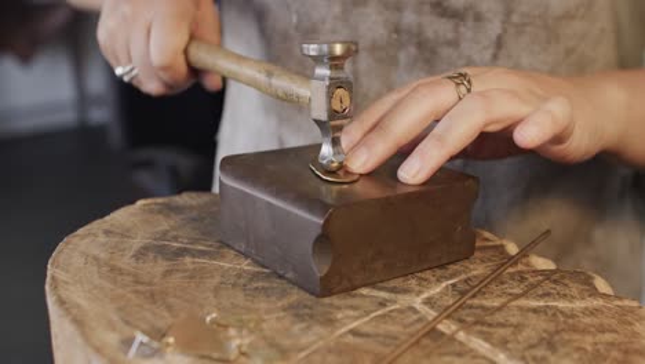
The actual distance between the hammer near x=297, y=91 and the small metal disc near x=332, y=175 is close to 6.6 cm.
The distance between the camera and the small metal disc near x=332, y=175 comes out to 70.7 cm.
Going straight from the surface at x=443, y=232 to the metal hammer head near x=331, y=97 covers 10.4 cm.
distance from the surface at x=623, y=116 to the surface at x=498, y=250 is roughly 12.1 cm
